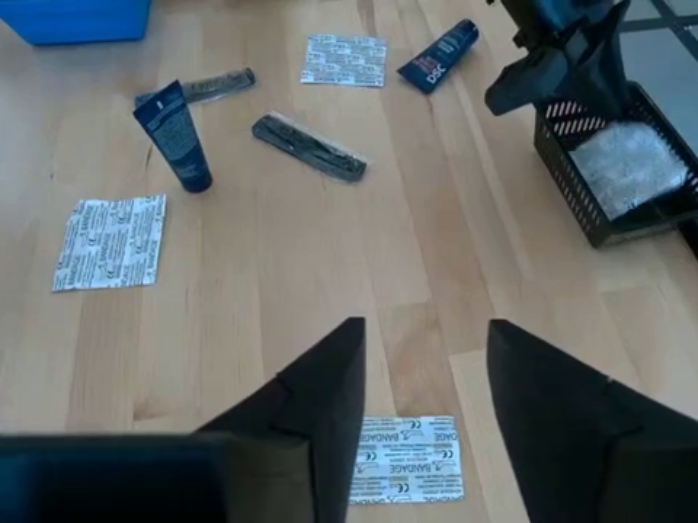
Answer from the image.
On a centred gripper, which side is a bumper pad against the tube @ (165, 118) least needed, left or right?
(A) left
(B) right
(B) right
To drag the black basket @ (569, 124) away from the centre of the photo, which way should it be pulled, left or right?
(A) left
(B) right
(B) right
Splitting the photo down the middle, which half would be safe to throw away if the tube is needed, left or right?
(A) right
(B) left
(A) right
